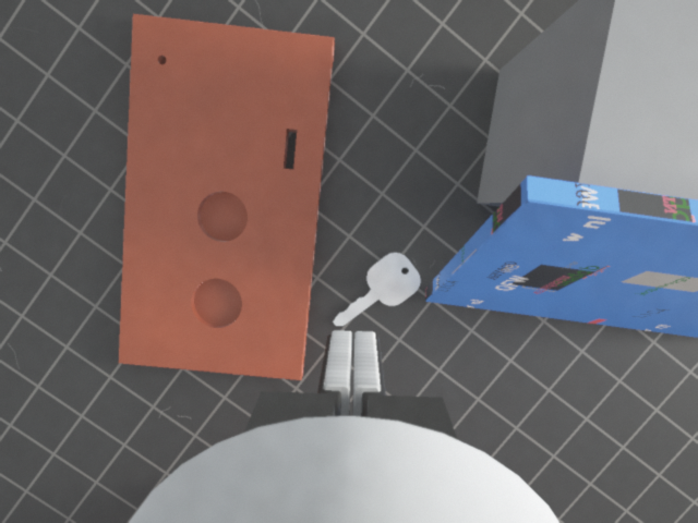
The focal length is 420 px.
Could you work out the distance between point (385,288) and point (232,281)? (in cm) 8
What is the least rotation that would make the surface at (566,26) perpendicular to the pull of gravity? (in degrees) 90
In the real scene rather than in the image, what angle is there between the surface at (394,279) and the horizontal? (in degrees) 0
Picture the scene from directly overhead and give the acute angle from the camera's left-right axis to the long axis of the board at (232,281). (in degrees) 84
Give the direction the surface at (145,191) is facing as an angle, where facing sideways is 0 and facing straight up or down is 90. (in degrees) 90
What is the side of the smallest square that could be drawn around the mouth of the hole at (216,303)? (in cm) 3
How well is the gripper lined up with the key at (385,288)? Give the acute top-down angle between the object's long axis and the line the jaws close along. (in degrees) 39
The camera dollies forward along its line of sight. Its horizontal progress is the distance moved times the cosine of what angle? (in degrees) 83
